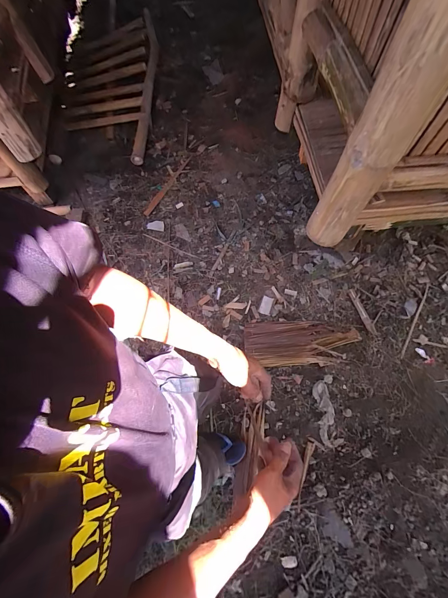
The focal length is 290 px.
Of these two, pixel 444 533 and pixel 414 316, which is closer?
pixel 444 533

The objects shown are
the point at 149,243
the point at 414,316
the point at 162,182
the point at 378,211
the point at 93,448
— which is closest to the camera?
the point at 93,448

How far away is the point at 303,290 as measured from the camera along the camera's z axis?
5.138 feet

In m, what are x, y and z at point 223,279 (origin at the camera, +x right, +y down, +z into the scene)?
(-0.004, -0.112, 1.597)

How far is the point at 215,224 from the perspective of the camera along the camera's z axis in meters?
1.753

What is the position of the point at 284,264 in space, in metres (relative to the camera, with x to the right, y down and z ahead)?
(0.347, -0.198, 1.631)

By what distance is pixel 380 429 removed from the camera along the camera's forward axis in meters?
1.264

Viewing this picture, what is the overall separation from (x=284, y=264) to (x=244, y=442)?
3.102 ft

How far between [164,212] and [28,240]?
171.9 cm

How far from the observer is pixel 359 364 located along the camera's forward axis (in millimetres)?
1373

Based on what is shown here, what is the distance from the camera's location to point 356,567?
1.107 meters

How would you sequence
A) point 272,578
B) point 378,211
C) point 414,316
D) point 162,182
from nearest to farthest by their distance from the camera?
1. point 378,211
2. point 272,578
3. point 414,316
4. point 162,182

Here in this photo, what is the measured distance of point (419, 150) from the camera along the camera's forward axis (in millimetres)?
607

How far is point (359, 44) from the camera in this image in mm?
602

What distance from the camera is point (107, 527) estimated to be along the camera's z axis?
25.0 centimetres

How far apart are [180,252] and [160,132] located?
105.5 centimetres

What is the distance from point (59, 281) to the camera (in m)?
0.228

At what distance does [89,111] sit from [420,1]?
8.162ft

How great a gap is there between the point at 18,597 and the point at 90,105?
2.782 m

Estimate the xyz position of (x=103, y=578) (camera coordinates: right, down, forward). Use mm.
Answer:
(-100, 231, 237)

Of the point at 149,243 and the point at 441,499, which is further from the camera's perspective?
the point at 149,243

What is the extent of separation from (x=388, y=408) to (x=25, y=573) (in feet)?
4.774

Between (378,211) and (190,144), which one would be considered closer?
(378,211)
